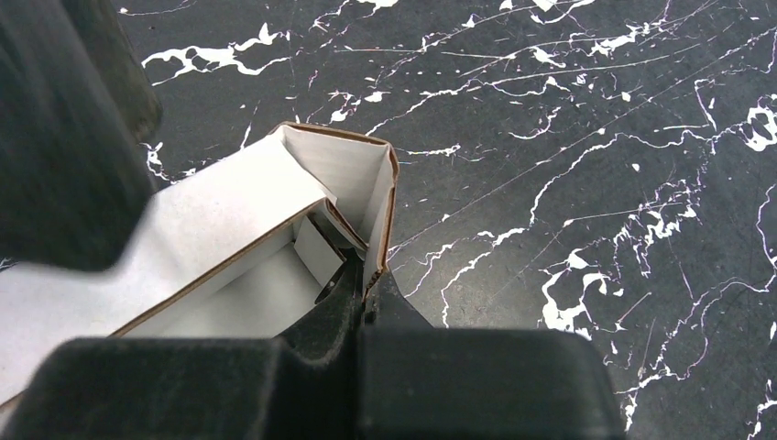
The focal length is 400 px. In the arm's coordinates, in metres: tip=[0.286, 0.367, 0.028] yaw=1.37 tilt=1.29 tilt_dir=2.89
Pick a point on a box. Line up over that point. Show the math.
Box: pixel (192, 274)
Where the gripper would land: (368, 271)
Gap right in the picture ≈ -0.042 m
Gap up in the picture ≈ -0.023 m
Picture right, in the arm's axes = (cos(yaw), sin(yaw)) = (cos(1.37), sin(1.37)) = (0.199, 0.980)
Picture up, in the arm's axes = (-sin(yaw), cos(yaw)) = (-0.980, 0.199)
Move = gap right × picture right + gap up × picture up = -0.042 × (0.199, 0.980) + (-0.023) × (-0.980, 0.199) = (0.014, -0.046) m
Target = tip + move = (0.286, 0.367) + (0.014, -0.046) = (0.300, 0.321) m
Length of the move = √(0.014² + (-0.046)²) = 0.048 m
Lined up before moving (within 0.02 m)? 0.048 ≥ 0.02, so no
